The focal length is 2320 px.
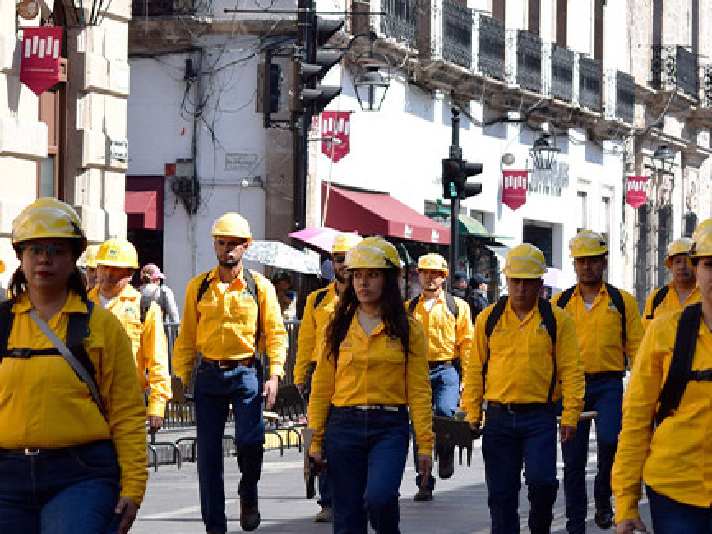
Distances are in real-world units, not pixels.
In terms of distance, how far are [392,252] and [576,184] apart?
35.2 meters

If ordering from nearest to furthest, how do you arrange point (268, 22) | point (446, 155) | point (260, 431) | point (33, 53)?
point (260, 431) < point (33, 53) < point (268, 22) < point (446, 155)

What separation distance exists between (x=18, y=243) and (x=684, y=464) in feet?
7.55

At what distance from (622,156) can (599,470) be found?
112 feet

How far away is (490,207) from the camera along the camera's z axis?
4066 cm

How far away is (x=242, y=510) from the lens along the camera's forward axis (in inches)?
573

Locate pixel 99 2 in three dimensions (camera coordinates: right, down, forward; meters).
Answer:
(-2.54, -2.63, 23.12)

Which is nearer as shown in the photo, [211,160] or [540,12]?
[211,160]

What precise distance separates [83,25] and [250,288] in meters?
10.5

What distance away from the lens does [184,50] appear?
31.8 m

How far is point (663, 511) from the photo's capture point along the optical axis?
7524 millimetres

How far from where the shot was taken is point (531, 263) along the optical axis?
1252cm

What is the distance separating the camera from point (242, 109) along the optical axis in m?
31.7

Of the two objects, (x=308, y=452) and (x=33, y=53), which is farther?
(x=33, y=53)

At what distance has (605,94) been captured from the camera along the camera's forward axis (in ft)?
151

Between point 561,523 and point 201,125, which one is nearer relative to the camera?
point 561,523

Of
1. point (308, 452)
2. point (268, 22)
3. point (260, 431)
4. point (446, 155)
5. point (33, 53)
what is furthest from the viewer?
point (446, 155)

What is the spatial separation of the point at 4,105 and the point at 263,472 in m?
5.42

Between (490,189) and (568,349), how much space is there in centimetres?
2801

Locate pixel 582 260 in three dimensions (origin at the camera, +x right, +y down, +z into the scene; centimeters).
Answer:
(137, -4, 1397)

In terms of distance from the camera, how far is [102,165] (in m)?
25.6

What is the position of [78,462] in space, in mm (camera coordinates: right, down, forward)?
(-886, 624, 7423)

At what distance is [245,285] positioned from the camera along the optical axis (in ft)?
46.4
